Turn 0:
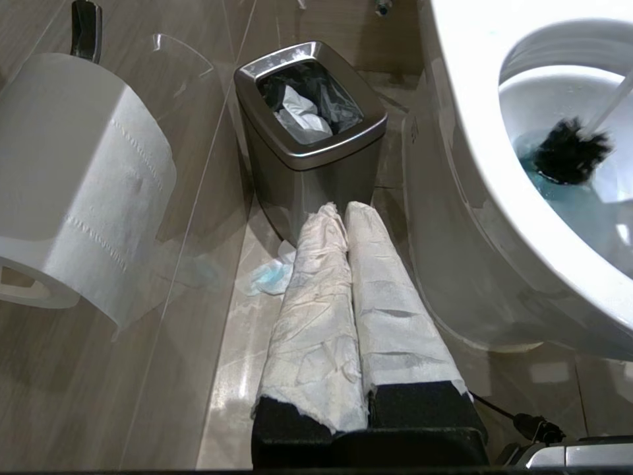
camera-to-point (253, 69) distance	67.8 cm
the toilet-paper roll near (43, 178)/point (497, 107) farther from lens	point (497, 107)
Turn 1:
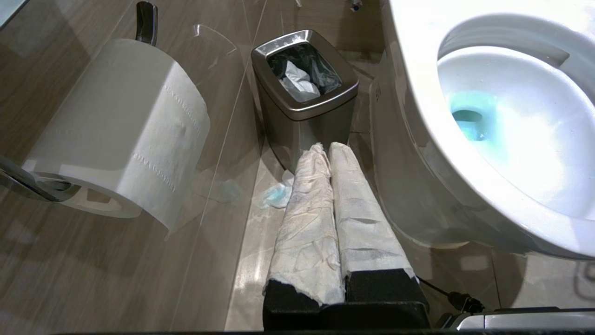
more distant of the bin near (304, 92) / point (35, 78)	the bin near (304, 92)
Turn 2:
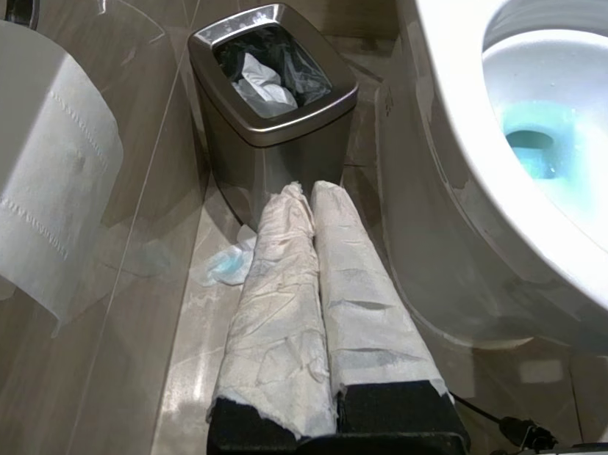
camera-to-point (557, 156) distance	68.0 cm
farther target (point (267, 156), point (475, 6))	point (267, 156)
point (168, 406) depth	71.9 cm
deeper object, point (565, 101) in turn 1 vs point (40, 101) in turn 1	point (565, 101) in turn 1
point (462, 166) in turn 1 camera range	38.3 cm
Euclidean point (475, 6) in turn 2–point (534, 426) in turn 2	56.5 cm
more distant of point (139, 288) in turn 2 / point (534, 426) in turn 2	point (534, 426) in turn 2
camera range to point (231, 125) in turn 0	72.1 cm
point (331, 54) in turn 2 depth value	67.2 cm
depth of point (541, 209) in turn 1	35.5 cm
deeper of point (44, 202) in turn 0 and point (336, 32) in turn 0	point (336, 32) in turn 0
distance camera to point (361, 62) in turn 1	107.5 cm
